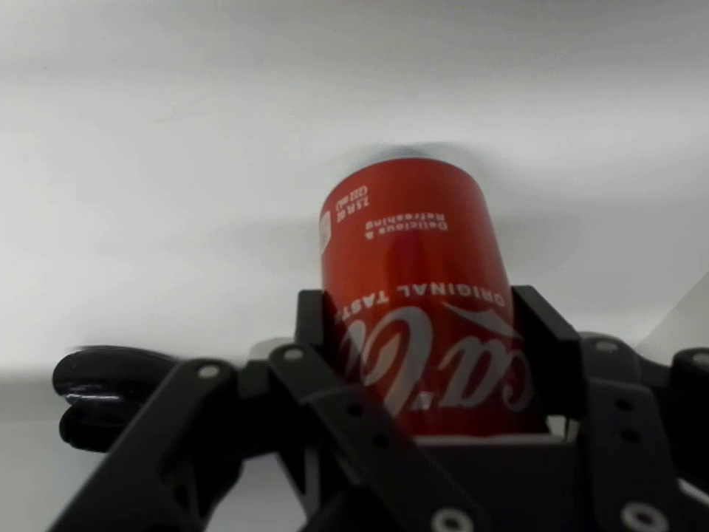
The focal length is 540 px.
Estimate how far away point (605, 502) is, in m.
0.074
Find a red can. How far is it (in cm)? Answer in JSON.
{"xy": [425, 340], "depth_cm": 12.9}
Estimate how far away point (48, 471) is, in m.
0.375
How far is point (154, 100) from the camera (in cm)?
17.1
